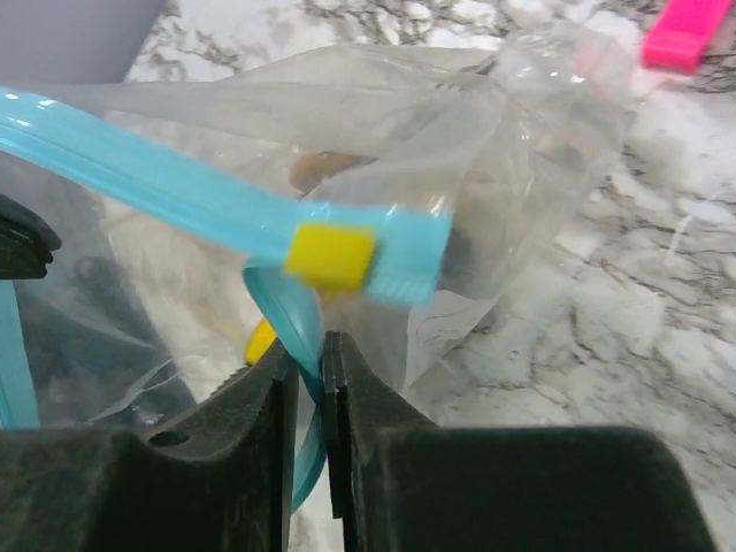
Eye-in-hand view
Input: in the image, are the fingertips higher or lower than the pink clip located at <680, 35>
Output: lower
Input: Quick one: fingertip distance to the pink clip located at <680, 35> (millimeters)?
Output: 229
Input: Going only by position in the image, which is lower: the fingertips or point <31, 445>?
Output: point <31, 445>
